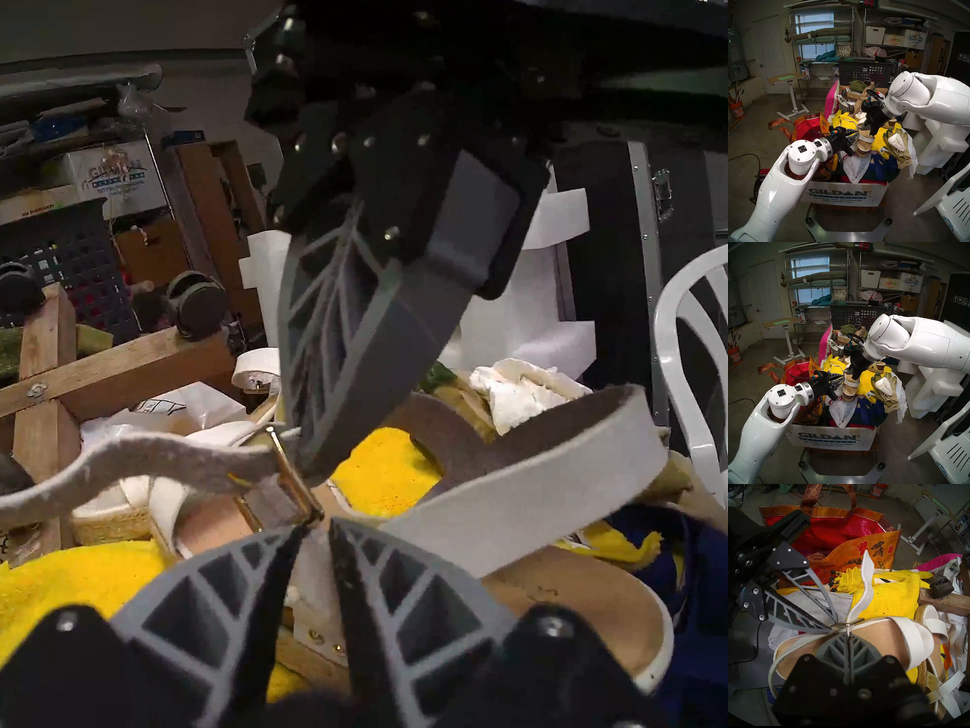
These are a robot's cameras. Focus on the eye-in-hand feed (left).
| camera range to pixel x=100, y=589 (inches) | 8.5 |
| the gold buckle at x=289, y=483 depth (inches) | 4.7 |
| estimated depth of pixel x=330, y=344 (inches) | 4.4 |
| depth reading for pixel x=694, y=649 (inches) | 6.5 |
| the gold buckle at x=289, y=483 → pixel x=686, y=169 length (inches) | 58.8 |
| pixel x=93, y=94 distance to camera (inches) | 78.8 |
